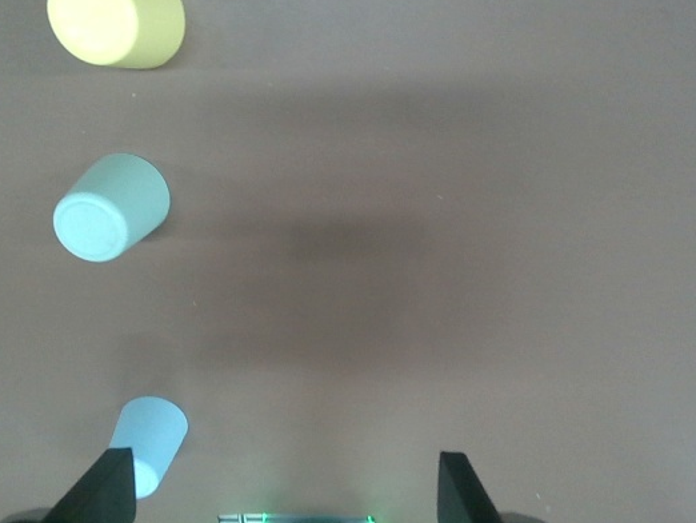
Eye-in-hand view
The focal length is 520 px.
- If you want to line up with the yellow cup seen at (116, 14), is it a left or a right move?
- left
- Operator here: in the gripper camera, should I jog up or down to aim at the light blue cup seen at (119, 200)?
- up
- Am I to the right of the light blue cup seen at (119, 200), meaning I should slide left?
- yes
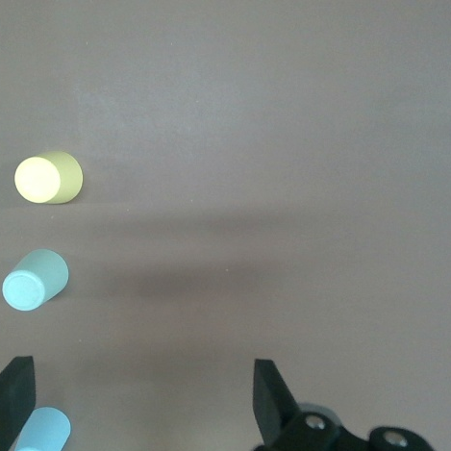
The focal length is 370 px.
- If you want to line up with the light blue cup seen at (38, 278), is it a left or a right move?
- left
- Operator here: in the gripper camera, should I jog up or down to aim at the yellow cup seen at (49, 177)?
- up
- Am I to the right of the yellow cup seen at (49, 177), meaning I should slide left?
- yes
